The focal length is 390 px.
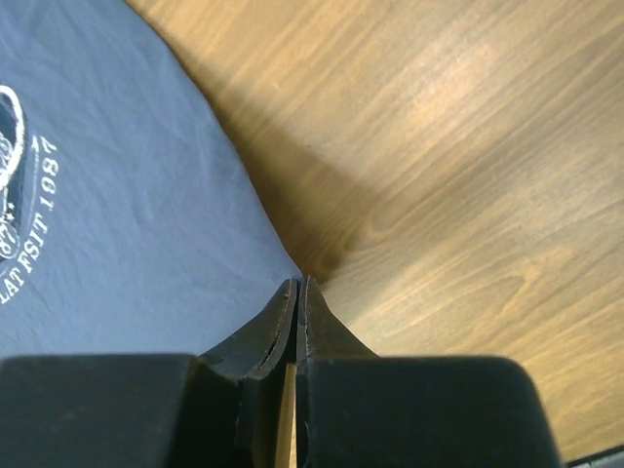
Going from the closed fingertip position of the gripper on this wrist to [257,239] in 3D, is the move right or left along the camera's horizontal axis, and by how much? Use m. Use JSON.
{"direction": "left", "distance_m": 0.031}

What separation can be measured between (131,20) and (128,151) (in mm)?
89

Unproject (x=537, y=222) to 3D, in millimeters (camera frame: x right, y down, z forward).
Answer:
(123, -8, 210)

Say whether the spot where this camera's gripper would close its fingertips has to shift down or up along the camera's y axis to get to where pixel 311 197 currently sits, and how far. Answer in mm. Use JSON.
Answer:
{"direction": "up", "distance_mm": 45}

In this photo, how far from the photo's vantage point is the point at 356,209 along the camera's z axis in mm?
241

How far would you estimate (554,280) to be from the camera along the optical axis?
0.705 feet

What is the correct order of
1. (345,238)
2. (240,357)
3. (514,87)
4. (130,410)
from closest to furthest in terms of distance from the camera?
(130,410)
(240,357)
(514,87)
(345,238)

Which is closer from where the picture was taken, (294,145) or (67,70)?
(294,145)

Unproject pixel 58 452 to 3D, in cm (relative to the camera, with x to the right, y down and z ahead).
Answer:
(-1.9, 1.6, 2.9)

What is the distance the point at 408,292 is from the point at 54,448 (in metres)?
0.23

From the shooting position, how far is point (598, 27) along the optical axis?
0.18 m

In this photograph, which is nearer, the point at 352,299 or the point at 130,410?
the point at 130,410

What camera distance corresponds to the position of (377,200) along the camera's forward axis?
236 mm

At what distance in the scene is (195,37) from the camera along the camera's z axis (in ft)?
0.81

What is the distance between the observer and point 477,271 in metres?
0.23

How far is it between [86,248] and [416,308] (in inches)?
10.84

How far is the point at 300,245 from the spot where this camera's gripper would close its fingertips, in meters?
0.11

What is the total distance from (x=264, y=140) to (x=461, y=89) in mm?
121

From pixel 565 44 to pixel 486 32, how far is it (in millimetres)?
38

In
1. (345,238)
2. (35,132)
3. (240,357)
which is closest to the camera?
(240,357)

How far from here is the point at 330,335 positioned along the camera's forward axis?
8.8cm

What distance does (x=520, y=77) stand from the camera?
0.645ft

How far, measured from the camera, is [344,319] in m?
0.26

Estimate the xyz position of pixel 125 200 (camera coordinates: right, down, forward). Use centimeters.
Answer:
(-14.8, -2.8, 30.0)

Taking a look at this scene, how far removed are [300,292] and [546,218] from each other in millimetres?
158

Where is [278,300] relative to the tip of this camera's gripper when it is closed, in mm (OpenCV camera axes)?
(-5, 0, -34)

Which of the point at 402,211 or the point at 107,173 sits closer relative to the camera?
the point at 402,211
